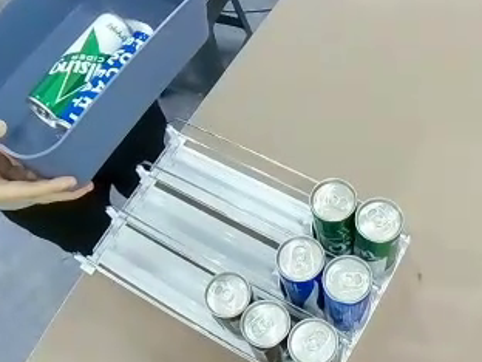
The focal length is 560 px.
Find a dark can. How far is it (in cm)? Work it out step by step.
Position in the image: (331, 198)
Opposite edges: (314, 217), (353, 217)
Apparent span = 353 - 314 = 39 px
Actual span ≈ 4.1 cm
Depth = focal length · actual span / apparent span = 560 · 4.1 / 39 = 58.9 cm
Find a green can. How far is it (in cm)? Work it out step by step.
Position in the image: (380, 217)
Opposite edges: (356, 236), (399, 238)
Apparent span = √((399 - 356)² + (238 - 236)²) = 43 px
Actual span ≈ 4.6 cm
Depth = focal length · actual span / apparent span = 560 · 4.6 / 43 = 59.9 cm
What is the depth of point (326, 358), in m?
0.548
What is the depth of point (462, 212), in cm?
72.5
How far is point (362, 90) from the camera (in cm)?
82.2
